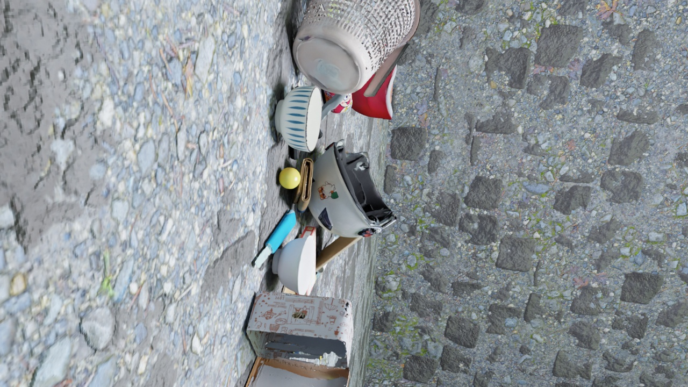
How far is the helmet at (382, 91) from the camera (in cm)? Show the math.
Edges: (398, 48), (389, 119)
Physical size parallel to the image plane ≈ 20.9 cm
Apparent size = √((398 - 389)² + (119 - 48)²) = 72 px
Focal length ≈ 490 px
Distance from the camera = focal length × physical size / apparent size = 490 × 20.9 / 72 = 142.2 cm
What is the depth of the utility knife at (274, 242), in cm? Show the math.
Edges: (295, 211), (255, 267)
Physical size parallel to the image plane ≈ 12.7 cm
Apparent size = √((295 - 255)² + (267 - 211)²) = 69 px
Distance from the camera = focal length × physical size / apparent size = 490 × 12.7 / 69 = 90.2 cm
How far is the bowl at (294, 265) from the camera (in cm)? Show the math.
Edges: (300, 237), (300, 294)
Physical size parallel to the image plane ≈ 11.1 cm
Apparent size = 294 - 237 = 57 px
Distance from the camera = focal length × physical size / apparent size = 490 × 11.1 / 57 = 95.4 cm
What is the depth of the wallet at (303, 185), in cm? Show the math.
Edges: (310, 158), (299, 212)
Physical size parallel to the image plane ≈ 11.2 cm
Apparent size = √((310 - 299)² + (212 - 158)²) = 55 px
Distance from the camera = focal length × physical size / apparent size = 490 × 11.2 / 55 = 99.8 cm
